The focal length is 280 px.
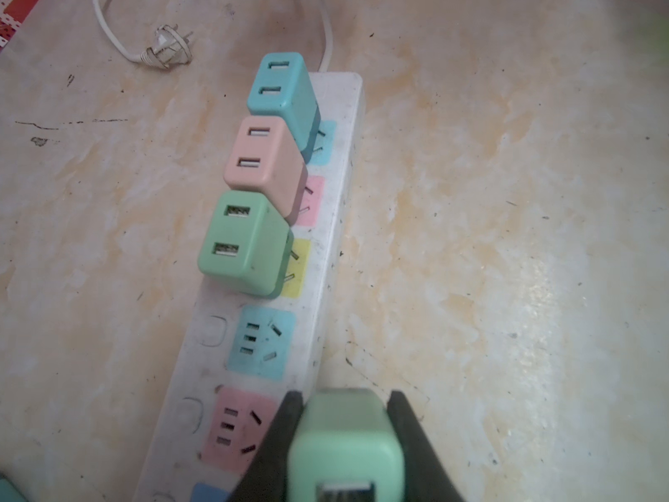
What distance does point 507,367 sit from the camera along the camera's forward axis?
0.158m

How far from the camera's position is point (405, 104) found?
22.6cm

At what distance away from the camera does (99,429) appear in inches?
7.67

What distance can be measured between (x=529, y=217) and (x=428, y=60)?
0.150 m

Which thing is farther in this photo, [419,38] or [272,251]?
[419,38]

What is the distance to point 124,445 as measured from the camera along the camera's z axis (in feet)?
0.618

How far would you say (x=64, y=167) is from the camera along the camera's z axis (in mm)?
280

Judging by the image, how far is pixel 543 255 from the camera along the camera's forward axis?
0.565 feet

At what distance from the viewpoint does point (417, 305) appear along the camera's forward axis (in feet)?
0.585

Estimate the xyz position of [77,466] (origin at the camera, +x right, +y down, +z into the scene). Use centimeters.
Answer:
(-16.5, 13.0, 19.0)

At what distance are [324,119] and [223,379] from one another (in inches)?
6.59

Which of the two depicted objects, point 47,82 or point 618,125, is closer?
point 618,125

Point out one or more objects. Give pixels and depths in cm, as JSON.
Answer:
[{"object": "white power strip", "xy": [337, 182], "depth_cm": 18.3}, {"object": "pale green plug", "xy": [345, 444], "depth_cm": 6.0}, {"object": "teal plug", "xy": [281, 87], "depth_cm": 15.3}]

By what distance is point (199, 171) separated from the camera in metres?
0.246

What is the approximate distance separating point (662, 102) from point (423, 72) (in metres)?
0.166

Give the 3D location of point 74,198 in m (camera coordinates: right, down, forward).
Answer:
(-0.235, -0.045, 0.265)

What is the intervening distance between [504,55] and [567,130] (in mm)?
79

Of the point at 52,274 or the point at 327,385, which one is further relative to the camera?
the point at 52,274
